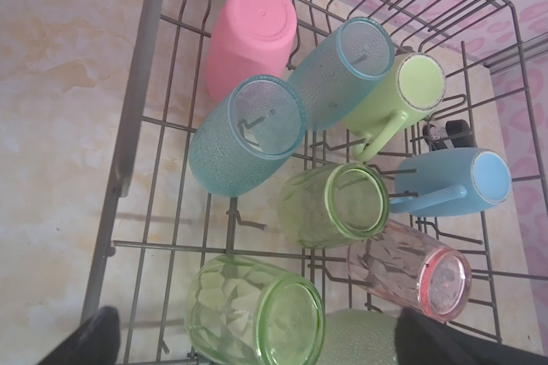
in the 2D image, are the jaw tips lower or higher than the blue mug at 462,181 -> Lower
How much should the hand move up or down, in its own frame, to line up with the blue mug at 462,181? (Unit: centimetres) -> 7.6 cm down
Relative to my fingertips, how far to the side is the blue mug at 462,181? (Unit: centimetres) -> 23.3 cm to the right
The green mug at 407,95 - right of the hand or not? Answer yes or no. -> Yes
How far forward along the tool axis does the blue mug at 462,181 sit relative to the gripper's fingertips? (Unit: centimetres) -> 21.0 cm
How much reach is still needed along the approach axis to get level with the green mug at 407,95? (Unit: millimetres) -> 225 mm
